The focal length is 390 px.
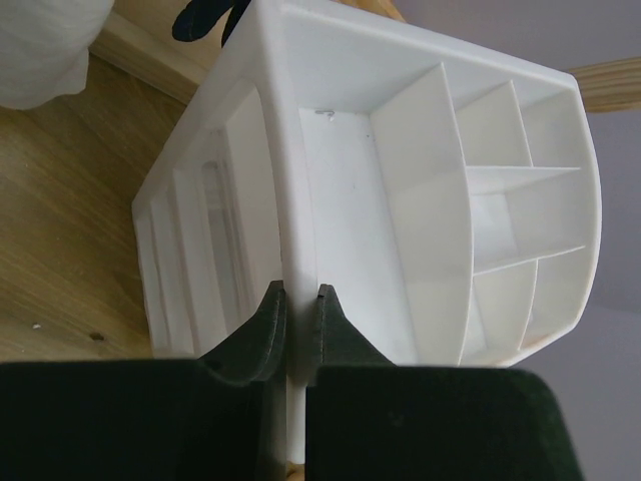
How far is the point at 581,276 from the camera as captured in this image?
26.7 centimetres

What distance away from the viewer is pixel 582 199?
0.262 metres

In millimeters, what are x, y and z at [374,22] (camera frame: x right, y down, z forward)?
(22, -94, 164)

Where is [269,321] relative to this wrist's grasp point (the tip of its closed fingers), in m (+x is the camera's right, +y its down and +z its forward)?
(-0.008, 0.002, -0.044)

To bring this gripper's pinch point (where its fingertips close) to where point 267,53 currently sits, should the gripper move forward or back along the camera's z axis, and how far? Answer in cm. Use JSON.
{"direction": "back", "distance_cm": 2.0}

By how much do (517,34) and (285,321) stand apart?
0.547m

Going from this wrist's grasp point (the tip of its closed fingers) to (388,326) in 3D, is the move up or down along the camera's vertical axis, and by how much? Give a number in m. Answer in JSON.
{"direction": "down", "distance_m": 0.030}

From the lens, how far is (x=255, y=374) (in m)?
0.070

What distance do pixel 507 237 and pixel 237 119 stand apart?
21.8 cm

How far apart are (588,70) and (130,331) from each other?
0.508m

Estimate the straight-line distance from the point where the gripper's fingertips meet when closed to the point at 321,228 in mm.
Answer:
77

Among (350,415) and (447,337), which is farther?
(447,337)

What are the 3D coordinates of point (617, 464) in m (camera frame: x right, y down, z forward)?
(0.518, 0.385, 0.684)

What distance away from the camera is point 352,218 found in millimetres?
232

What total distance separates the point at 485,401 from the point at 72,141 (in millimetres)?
355

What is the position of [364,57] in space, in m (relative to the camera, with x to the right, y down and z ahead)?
(0.019, -0.087, 0.181)

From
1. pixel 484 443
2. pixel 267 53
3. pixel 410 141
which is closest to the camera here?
pixel 484 443

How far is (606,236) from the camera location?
2.253 feet

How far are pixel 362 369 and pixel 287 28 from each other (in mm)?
149

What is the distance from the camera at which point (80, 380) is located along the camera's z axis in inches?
1.30

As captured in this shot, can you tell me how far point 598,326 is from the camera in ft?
2.735

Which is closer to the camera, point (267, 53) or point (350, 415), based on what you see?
point (350, 415)

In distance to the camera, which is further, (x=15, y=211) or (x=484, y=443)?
(x=15, y=211)

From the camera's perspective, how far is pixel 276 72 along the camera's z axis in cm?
12.8

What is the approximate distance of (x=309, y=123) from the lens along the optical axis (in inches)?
8.80

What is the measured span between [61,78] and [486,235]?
0.266m

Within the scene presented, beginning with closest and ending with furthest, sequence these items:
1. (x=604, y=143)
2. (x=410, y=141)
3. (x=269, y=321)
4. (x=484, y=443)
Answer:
(x=484, y=443) < (x=269, y=321) < (x=410, y=141) < (x=604, y=143)
